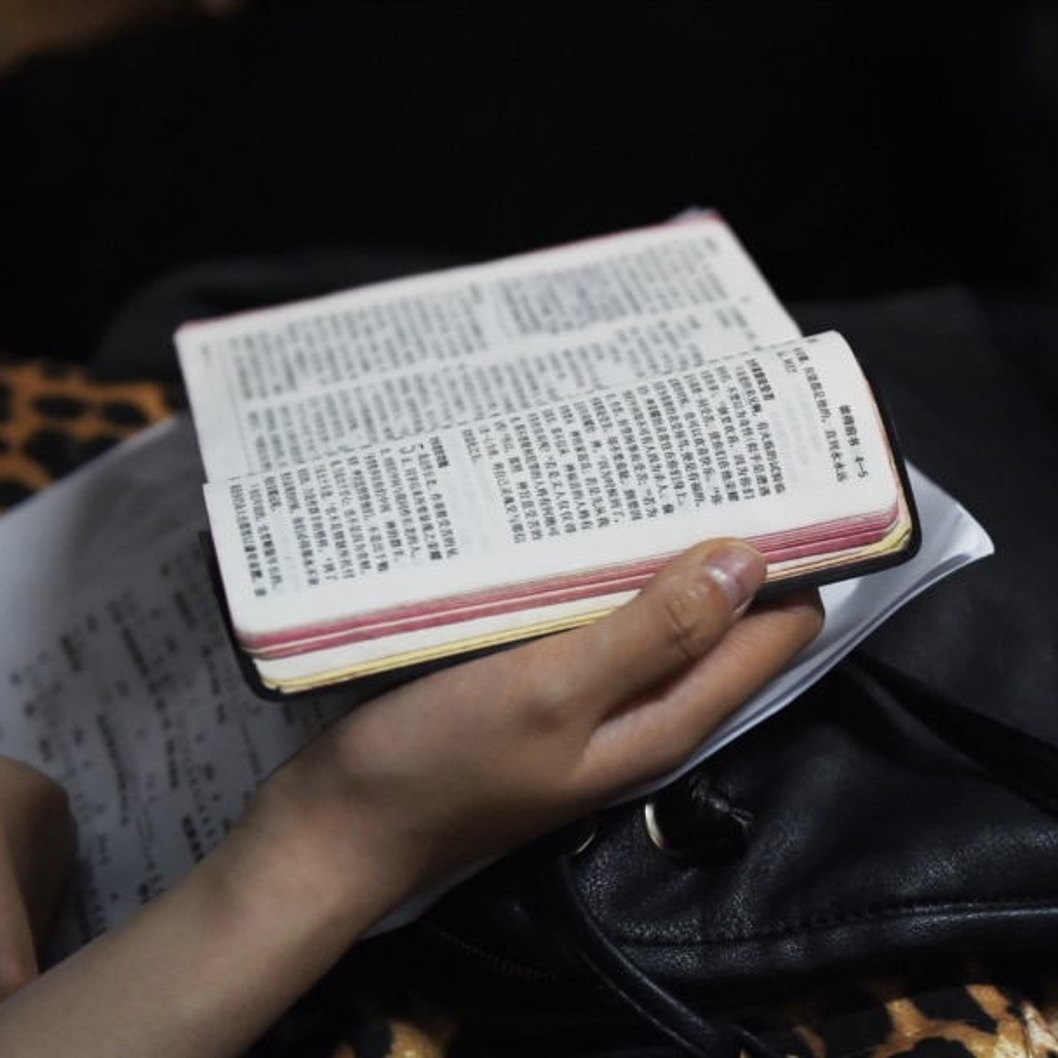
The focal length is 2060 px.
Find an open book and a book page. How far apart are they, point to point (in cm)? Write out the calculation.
Open book: at (526, 451), depth ~ 44.2 cm
Book page: at (555, 496), depth ~ 43.7 cm
Difference across the image ~ 1.2 cm
Depth difference = 44.2 - 43.7 = 0.5 cm
Distance = sqrt(difference across the image**2 + depth difference**2) = sqrt(1.2**2 + 0.5**2) = 1.3 cm
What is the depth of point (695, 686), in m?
0.442
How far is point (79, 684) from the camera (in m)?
0.531
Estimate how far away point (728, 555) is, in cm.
43.0
